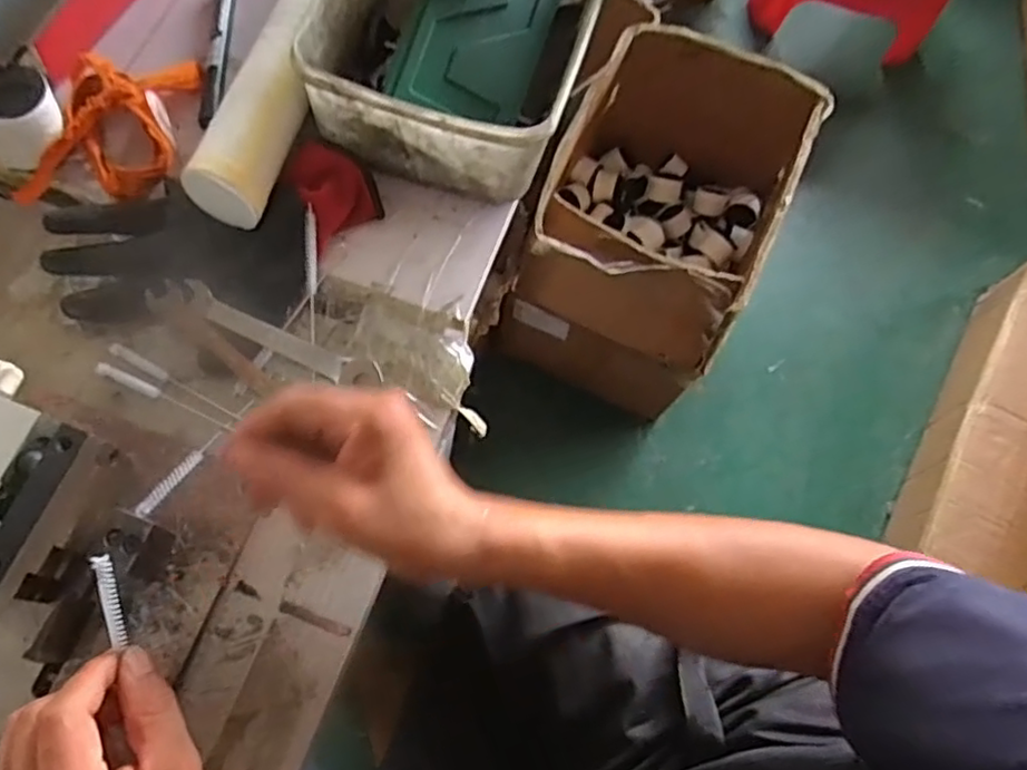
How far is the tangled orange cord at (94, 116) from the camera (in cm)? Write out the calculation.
Edge pixels: (17, 201), (199, 66)
Actual size ≈ 15.6 cm
Size in pixels = √((199 − 17)² + (201 − 66)²) = 227 px
Focal length ≈ 690 px
Distance = focal length × actual size ÷ size in pixels = 690 × 15.6 ÷ 227 = 47.4 cm
